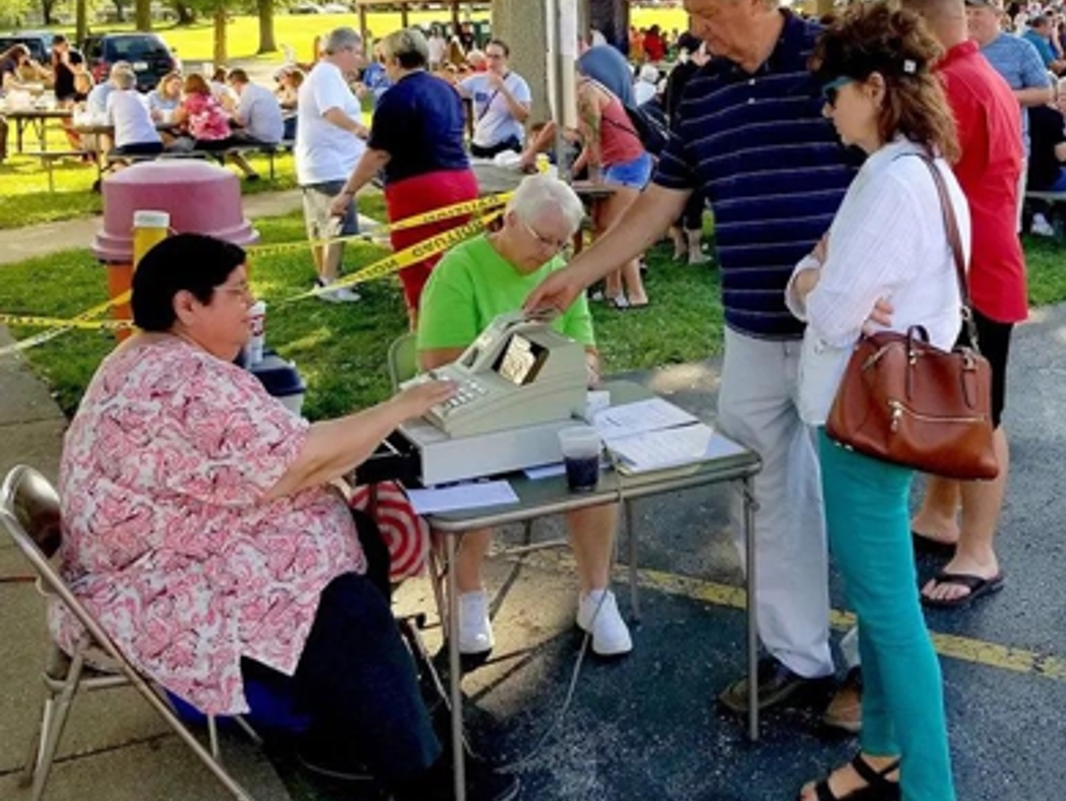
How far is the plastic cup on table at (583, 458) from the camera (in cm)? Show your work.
Opposite edges: (577, 424), (589, 491)
Actual span ≈ 15.2 cm
Apparent span = sqrt((589 - 577)^2 + (491 - 424)^2) = 68 px
Focal length ≈ 1240 px
Distance = focal length * actual span / apparent span = 1240 * 15.2 / 68 = 277.2 cm
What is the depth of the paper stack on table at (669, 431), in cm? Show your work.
Opposite edges: (616, 469), (738, 444)
Actual span ≈ 30.5 cm
Apparent span = sqrt((738 - 616)^2 + (469 - 444)^2) = 125 px
Distance = focal length * actual span / apparent span = 1240 * 30.5 / 125 = 302.6 cm
